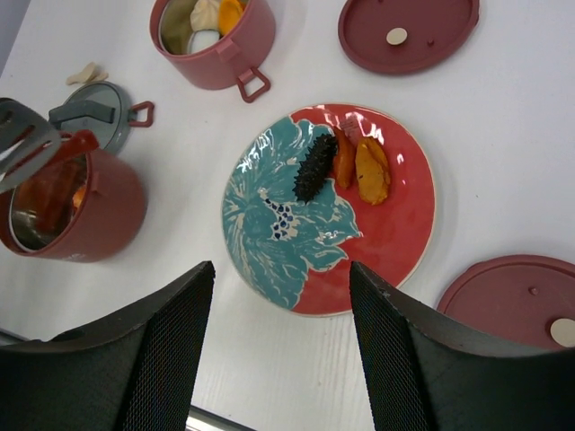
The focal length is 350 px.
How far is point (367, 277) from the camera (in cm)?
12.0
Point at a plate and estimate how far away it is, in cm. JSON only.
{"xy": [292, 249], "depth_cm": 35.6}
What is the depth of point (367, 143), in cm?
33.9
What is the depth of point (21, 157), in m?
0.24
